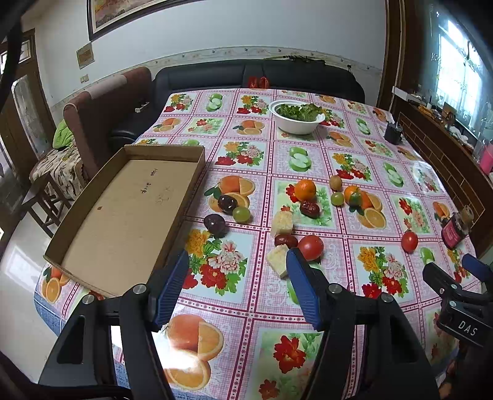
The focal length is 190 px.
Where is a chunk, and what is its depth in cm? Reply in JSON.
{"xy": [278, 261], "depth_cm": 20.3}
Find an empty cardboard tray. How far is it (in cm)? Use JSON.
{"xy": [129, 212], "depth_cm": 28.2}
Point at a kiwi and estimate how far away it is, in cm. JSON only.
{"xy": [335, 182], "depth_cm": 30.3}
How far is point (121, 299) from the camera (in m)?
0.062
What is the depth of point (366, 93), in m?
1.238
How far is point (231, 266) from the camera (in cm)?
22.7
